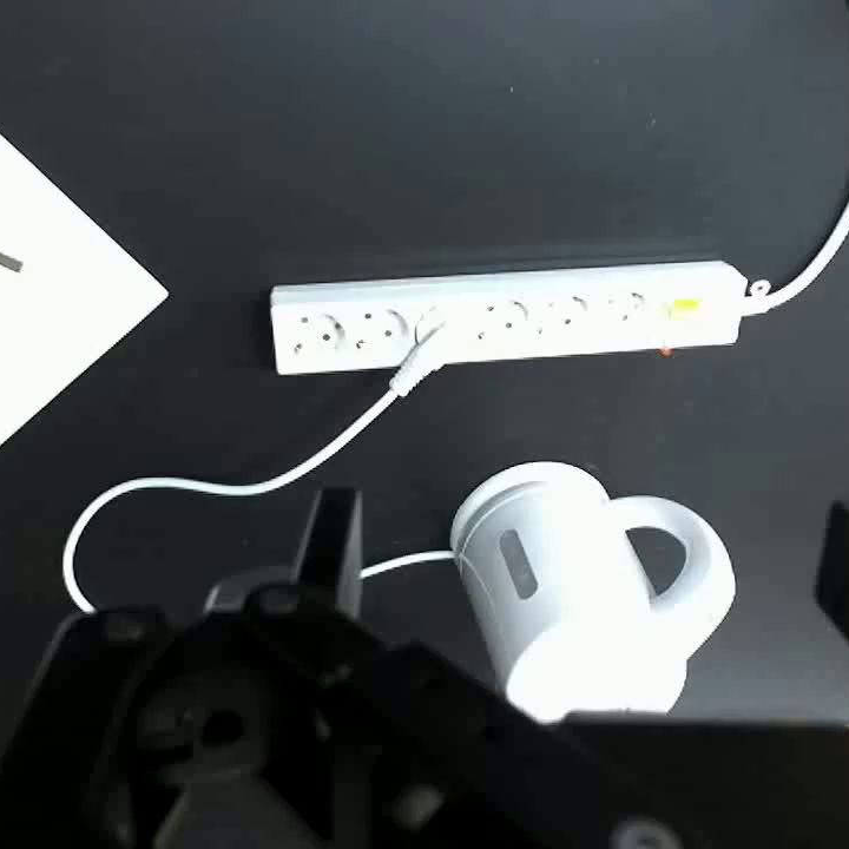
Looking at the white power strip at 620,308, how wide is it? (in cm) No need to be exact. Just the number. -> 6
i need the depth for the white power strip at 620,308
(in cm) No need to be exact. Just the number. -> 60
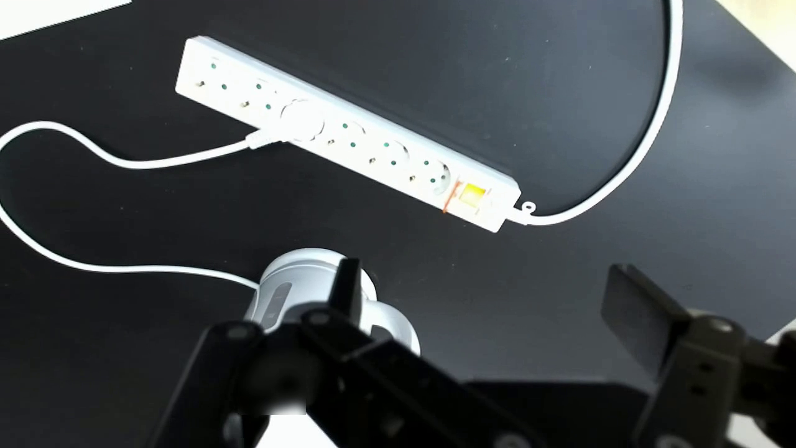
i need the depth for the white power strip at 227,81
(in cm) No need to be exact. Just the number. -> 41
